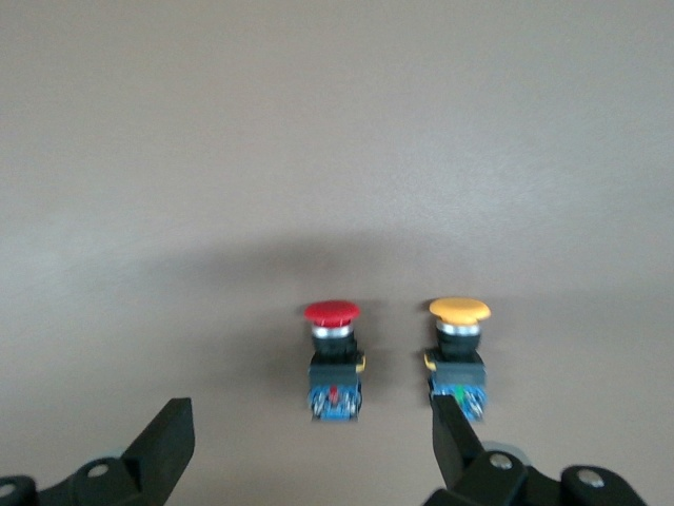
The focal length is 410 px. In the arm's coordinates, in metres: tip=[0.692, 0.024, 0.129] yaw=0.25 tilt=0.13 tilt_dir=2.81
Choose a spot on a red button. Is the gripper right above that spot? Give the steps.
Red button: pixel (334, 357)
Where the gripper would land: (339, 338)
Offset right in the picture ≈ -0.005 m
Offset up in the picture ≈ -0.014 m
Picture right, in the arm's axes = (cos(yaw), sin(yaw)) = (cos(0.25), sin(0.25)) = (0.969, 0.247)
Picture up, in the arm's axes = (-sin(yaw), cos(yaw)) = (-0.247, 0.969)
Move = offset right × picture right + offset up × picture up = -0.005 × (0.969, 0.247) + (-0.014) × (-0.247, 0.969) = (-0.001, -0.015) m
Goal = tip + move = (0.692, 0.024) + (-0.001, -0.015) = (0.691, 0.009) m
Distance to move = √((-0.001)² + (-0.015)²) = 0.015 m
Lined up (within 0.02 m)? 0.015 < 0.02, so yes
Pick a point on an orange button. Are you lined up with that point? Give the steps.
Orange button: pixel (460, 353)
Where the gripper would land: (339, 338)
Offset right in the picture ≈ 0.078 m
Offset up in the picture ≈ -0.009 m
Picture right, in the arm's axes = (cos(yaw), sin(yaw)) = (cos(0.25), sin(0.25)) = (0.969, 0.247)
Picture up, in the arm's axes = (-sin(yaw), cos(yaw)) = (-0.247, 0.969)
Move = offset right × picture right + offset up × picture up = 0.078 × (0.969, 0.247) + (-0.009) × (-0.247, 0.969) = (0.078, 0.011) m
Goal = tip + move = (0.692, 0.024) + (0.078, 0.011) = (0.770, 0.035) m
Distance to move = √(0.078² + 0.011²) = 0.079 m
Lined up (within 0.02 m)? 0.079 ≥ 0.02, so no
